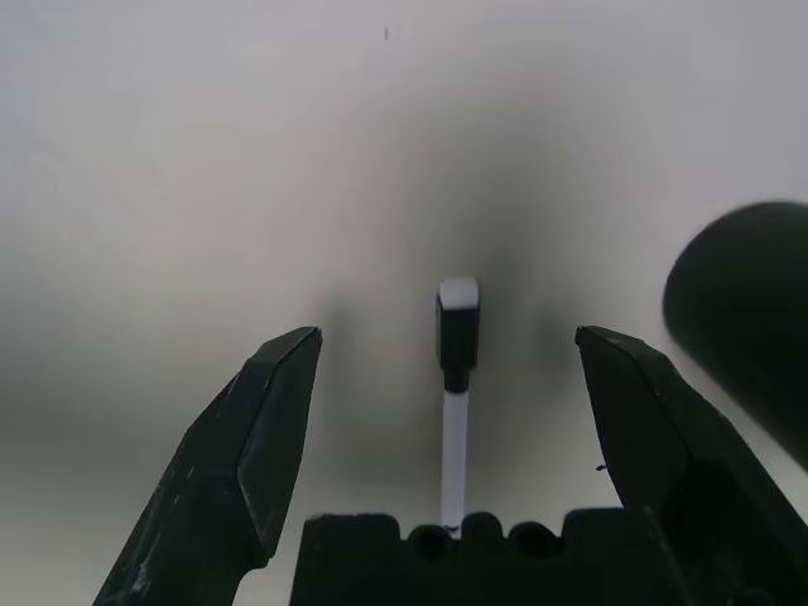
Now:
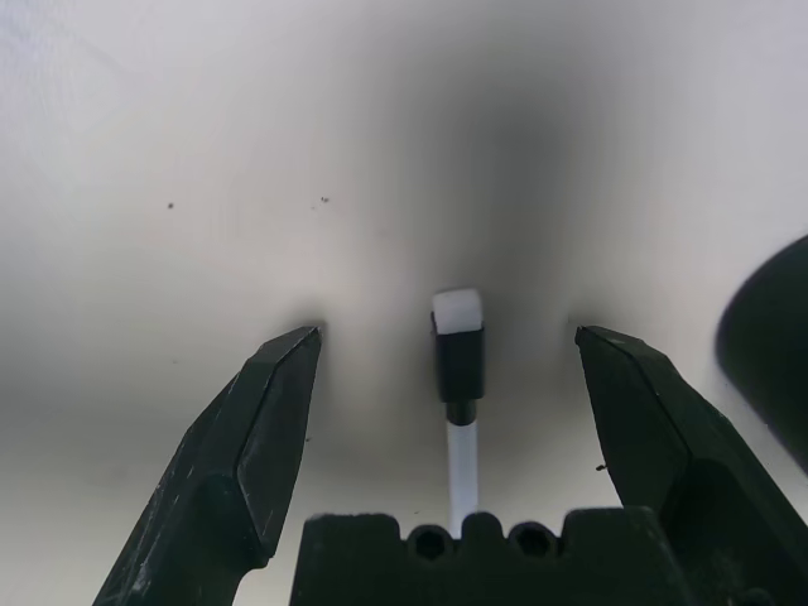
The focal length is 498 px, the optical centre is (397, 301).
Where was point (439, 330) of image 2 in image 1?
[444, 306]
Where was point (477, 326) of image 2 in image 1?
[474, 305]
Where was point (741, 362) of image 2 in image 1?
[691, 323]
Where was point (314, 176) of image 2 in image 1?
[344, 186]
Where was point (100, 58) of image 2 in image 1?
[196, 110]
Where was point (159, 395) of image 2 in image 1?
[221, 375]
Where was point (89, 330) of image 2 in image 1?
[169, 318]
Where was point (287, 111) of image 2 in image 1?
[324, 140]
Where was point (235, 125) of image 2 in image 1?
[287, 152]
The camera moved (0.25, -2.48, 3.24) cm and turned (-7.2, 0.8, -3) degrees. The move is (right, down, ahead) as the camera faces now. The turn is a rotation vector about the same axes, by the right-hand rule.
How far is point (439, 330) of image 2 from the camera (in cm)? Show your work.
Same point in image 1: (444, 306)
Lens distortion: small
Without the rotation = (444, 306) rotated by (7.2, -0.8, 3) degrees = (439, 246)
Shift in y = 246 - 330 = -84 px
Pixels from centre = 246 - 301 = -55 px
Depth = (focal length * move down - pixels from centre * move ahead) / shift = (498 * (-2.48) - (-55) * 3.24) / (-84) = (-1235.04 - (-178.2)) / (-84) = -1056.84 / (-84) = 12.6 cm
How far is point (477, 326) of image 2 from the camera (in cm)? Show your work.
Same point in image 1: (474, 305)
Lens distortion: small
Without the rotation = (474, 305) rotated by (7.2, -0.8, 3) degrees = (469, 246)
Shift in y = 246 - 326 = -80 px
Pixels from centre = 246 - 301 = -55 px
Depth = (focal length * move down - pixels from centre * move ahead) / shift = (498 * (-2.48) - (-55) * 3.24) / (-80) = (-1235.04 - (-178.2)) / (-80) = -1056.84 / (-80) = 13.2 cm
